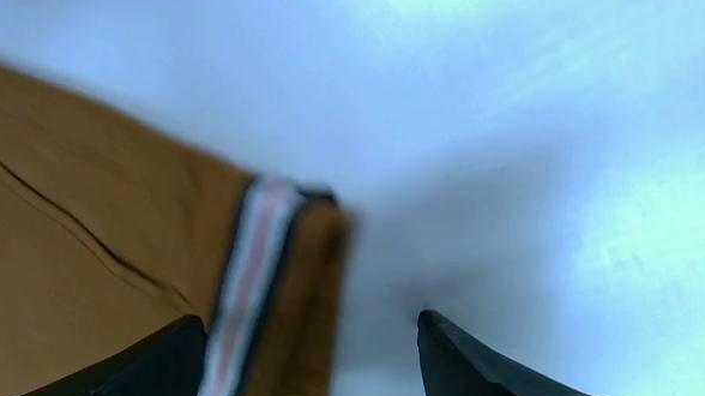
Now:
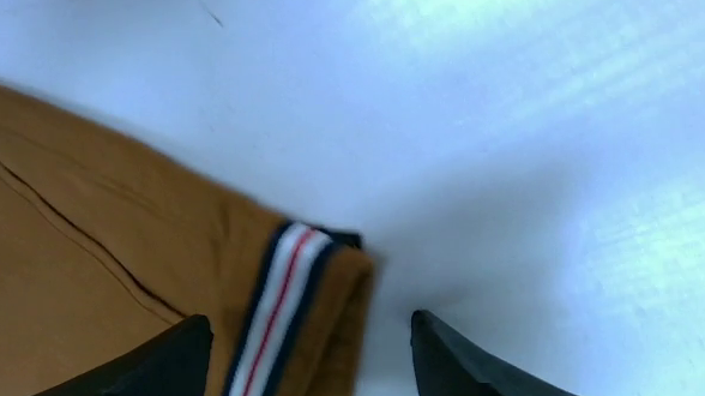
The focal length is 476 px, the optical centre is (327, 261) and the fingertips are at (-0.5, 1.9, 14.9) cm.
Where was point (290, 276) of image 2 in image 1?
[264, 236]
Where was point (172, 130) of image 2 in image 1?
[137, 90]
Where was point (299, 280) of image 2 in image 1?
[274, 240]
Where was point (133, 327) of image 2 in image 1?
[108, 298]
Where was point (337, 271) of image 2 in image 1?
[312, 229]
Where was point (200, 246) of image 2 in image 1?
[172, 211]
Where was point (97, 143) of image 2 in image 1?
[61, 107]
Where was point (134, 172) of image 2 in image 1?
[101, 135]
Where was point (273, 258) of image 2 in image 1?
[243, 215]
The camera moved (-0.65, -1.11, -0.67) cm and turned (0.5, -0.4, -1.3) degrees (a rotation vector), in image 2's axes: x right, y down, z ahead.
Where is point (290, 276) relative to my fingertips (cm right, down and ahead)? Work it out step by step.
Match in image 1: (264, 236)
Lens distortion: small
Corrected for the turn = (264, 236) rotated by (-0.5, 0.4, 1.3) degrees = (268, 239)
Parallax in y = 239 - 276 = -37 px
Pixels from centre = 239 - 261 = -22 px
Depth = (focal length * move down - pixels from centre * move ahead) / parallax = (476 * (-1.11) - (-22) * (-0.67)) / (-37) = (-528.36 - 14.74) / (-37) = -543.1 / (-37) = 14.7 cm
Right of the camera = (x - centre x) * depth / focal length = (290 - 327) * 14.7 / 476 = -1.1 cm
Down from the camera = (y - centre y) * depth / focal length = (276 - 261) * 14.7 / 476 = 0.5 cm
From the fingertips = (right, down, depth) - fingertips = (-1.1, 0.5, 14.7) - (-0.5, 1.9, 14.9) = (-0.6, -1.4, -0.2) cm
Between the fingers? maybe
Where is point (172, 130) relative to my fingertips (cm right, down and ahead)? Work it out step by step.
Match in image 1: (137, 90)
Lens distortion: small
Corrected for the turn = (137, 90) rotated by (-0.5, 0.4, 1.3) degrees = (145, 91)
Parallax in y = 91 - 130 = -39 px
Pixels from centre = 91 - 261 = -170 px
Depth = (focal length * move down - pixels from centre * move ahead) / parallax = (476 * (-1.11) - (-170) * (-0.67)) / (-39) = (-528.36 - 113.9) / (-39) = -642.26 / (-39) = 16.5 cm
Right of the camera = (x - centre x) * depth / focal length = (172 - 327) * 16.5 / 476 = -5.4 cm
Down from the camera = (y - centre y) * depth / focal length = (130 - 261) * 16.5 / 476 = -4.5 cm
From the fingertips = (right, down, depth) - fingertips = (-5.4, -4.5, 16.5) - (-0.5, 1.9, 14.9) = (-4.9, -6.4, 1.6) cm
Between the fingers? no
